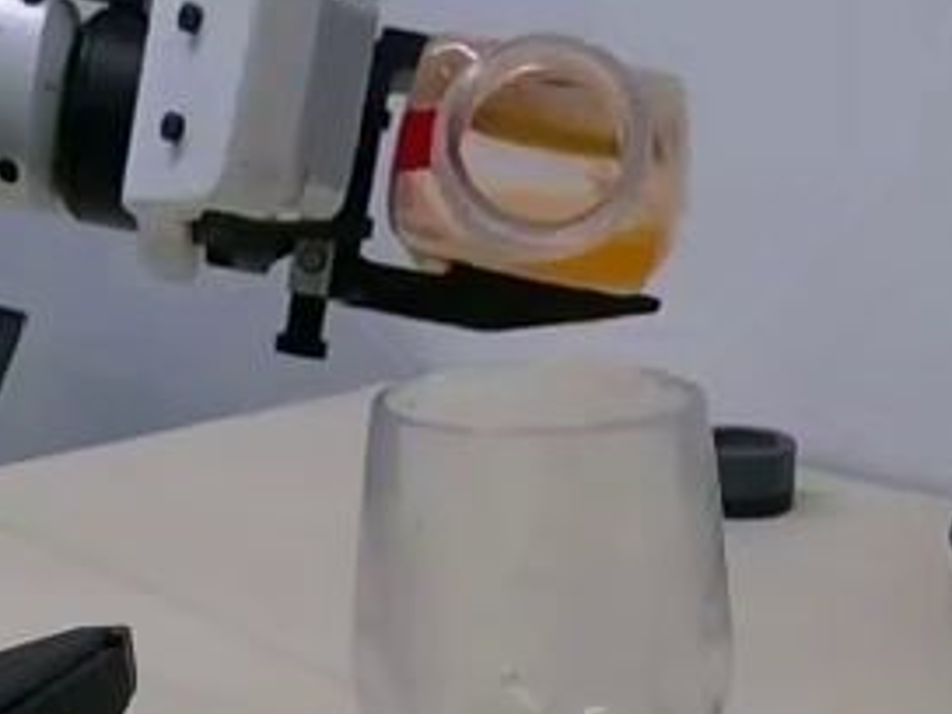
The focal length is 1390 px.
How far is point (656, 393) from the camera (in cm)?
24.1
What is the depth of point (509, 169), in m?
0.269
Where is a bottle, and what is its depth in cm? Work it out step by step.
Pixel: (537, 152)
Edge pixels: (400, 139), (684, 177)
Size in the image = √((684 - 400)² + (177 - 139)²) = 287 px
Real size ≈ 5.6 cm
Depth = focal length · real size / size in the image = 1390 · 5.6 / 287 = 27.1 cm
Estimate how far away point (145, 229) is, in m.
0.280
